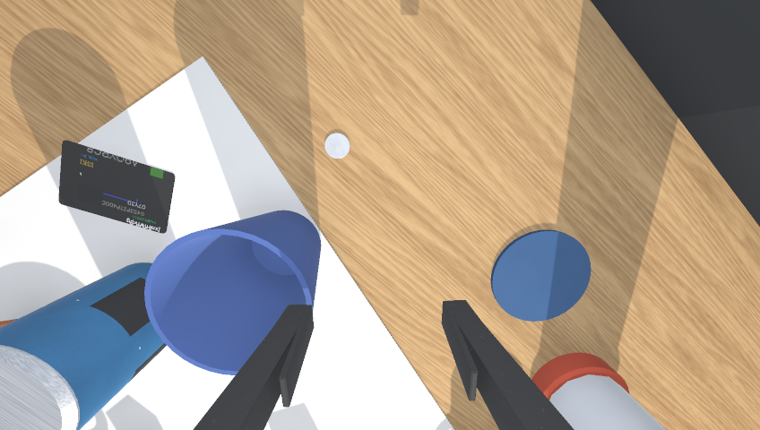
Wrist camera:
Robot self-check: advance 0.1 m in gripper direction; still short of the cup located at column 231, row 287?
no
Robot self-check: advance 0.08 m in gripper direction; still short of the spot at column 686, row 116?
yes
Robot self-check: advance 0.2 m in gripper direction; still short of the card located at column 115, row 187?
no
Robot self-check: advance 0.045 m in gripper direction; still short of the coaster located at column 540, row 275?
yes
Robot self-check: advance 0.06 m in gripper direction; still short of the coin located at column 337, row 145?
yes
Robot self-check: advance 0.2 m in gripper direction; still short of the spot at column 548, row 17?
no
